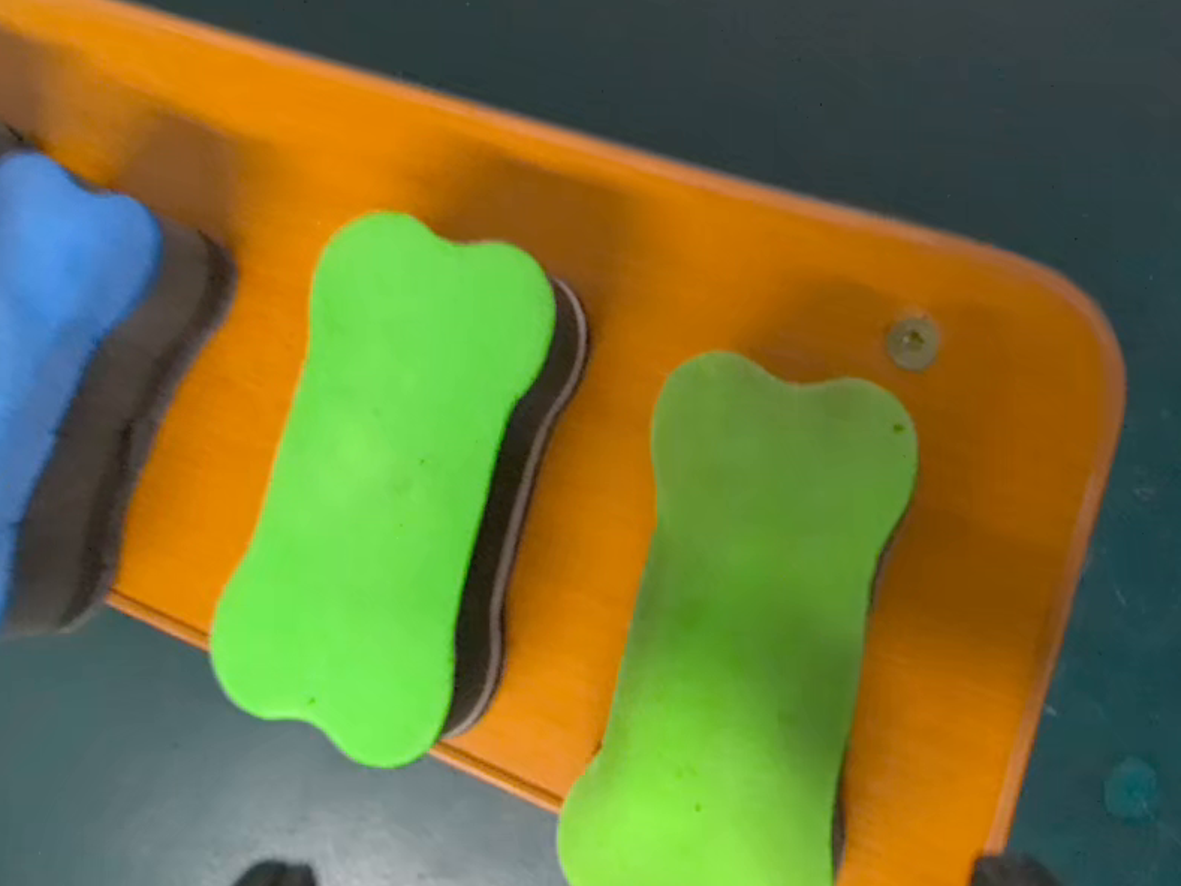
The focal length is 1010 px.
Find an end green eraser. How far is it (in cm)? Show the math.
Pixel: (735, 666)
Edges: (628, 637), (859, 685)
Size in the image = sqrt((859 - 628)**2 + (685 - 637)**2) = 236 px
Real size ~ 3.1 cm
Distance = focal length * real size / size in the image = 1010 * 3.1 / 236 = 13.3 cm
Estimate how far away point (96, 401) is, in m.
0.167
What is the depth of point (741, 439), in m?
0.138
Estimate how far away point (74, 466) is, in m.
0.166
